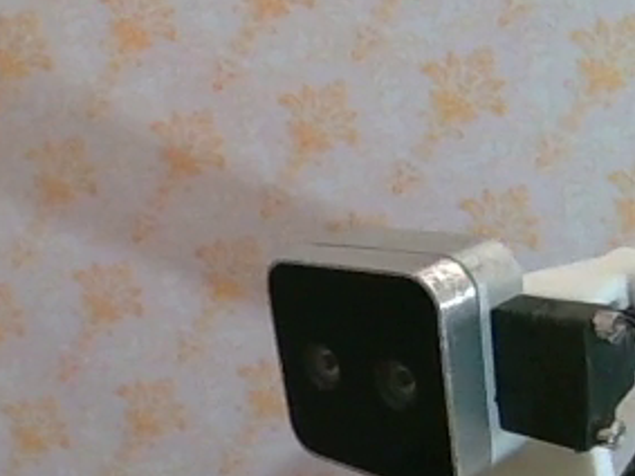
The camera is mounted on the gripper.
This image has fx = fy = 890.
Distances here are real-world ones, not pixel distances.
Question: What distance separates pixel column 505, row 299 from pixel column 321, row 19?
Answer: 49 cm.

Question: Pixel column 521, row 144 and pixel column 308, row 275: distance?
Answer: 49 cm.

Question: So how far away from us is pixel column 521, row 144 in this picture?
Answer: 63 cm.

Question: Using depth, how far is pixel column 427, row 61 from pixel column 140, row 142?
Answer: 20 cm.

